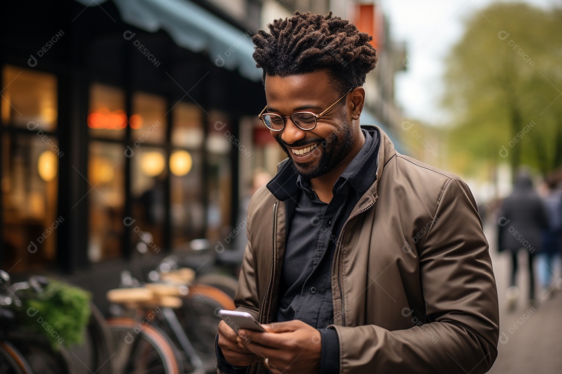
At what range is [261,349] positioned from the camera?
151 cm

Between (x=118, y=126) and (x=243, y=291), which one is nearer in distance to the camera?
(x=243, y=291)

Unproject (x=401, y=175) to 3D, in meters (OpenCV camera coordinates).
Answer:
(0.38, -0.04, 1.75)

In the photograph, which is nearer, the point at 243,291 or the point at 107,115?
the point at 243,291

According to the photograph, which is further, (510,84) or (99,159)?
(510,84)

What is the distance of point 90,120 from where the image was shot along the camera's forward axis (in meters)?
6.95

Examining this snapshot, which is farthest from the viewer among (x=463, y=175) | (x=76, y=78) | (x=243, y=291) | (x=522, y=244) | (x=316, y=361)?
(x=463, y=175)

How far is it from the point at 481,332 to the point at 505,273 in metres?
12.0

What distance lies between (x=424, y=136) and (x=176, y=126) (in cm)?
3295

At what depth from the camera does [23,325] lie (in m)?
3.49

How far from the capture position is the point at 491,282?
5.17 ft

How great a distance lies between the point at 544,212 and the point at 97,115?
672 centimetres

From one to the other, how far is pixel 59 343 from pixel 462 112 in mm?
25716

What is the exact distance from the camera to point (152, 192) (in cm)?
835

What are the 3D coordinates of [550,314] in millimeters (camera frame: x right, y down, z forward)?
(3880, 1837, 8094)

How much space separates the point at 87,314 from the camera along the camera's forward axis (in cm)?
385

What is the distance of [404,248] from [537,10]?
84.1ft

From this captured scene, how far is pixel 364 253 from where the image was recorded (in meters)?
1.66

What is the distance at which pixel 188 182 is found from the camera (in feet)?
31.0

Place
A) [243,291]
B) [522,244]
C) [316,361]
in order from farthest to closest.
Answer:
[522,244] → [243,291] → [316,361]

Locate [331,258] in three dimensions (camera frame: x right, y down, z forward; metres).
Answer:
(0.16, 0.22, 1.76)

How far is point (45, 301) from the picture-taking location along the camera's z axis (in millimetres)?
3648

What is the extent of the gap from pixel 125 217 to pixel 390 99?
33.4 m
